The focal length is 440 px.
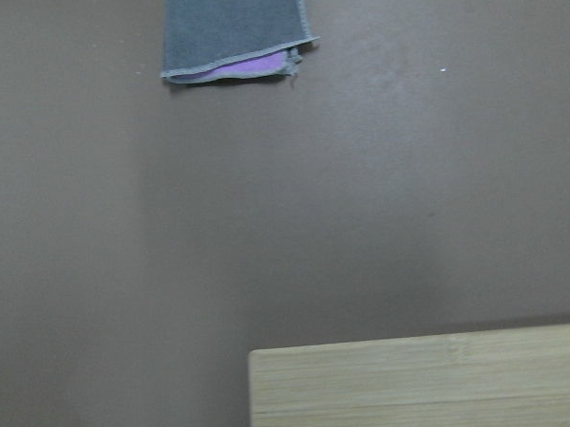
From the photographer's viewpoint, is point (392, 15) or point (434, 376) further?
point (392, 15)

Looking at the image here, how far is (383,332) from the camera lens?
0.325 meters

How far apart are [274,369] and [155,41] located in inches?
12.53

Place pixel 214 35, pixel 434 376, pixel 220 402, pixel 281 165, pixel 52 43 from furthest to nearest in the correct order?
pixel 52 43
pixel 214 35
pixel 281 165
pixel 220 402
pixel 434 376

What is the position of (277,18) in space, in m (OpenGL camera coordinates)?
(-0.006, 0.178, -0.399)

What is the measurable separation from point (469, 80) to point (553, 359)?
22.2cm

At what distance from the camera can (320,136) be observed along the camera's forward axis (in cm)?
37.0

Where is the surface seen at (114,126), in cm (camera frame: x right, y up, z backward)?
(-15.6, 8.0, -40.4)

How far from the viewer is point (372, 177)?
35.5 centimetres

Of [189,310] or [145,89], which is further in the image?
[145,89]

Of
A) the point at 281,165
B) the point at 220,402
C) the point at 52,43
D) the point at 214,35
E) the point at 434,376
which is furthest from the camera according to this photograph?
the point at 52,43

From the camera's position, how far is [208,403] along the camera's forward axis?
0.332 m

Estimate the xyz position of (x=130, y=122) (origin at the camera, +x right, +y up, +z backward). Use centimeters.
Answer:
(-14.1, 8.3, -40.2)

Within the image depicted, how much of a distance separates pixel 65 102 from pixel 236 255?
22.8 centimetres

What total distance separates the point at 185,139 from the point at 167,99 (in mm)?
45

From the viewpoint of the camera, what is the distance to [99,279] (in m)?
0.370

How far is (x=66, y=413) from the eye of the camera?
34.7 cm

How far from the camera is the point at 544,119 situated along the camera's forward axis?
0.345m

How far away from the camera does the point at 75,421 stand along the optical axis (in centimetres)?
34.4

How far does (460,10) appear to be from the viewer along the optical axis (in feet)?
1.242

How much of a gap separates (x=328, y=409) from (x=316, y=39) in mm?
306

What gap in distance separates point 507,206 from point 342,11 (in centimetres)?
22.3

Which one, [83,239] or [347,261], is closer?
[347,261]
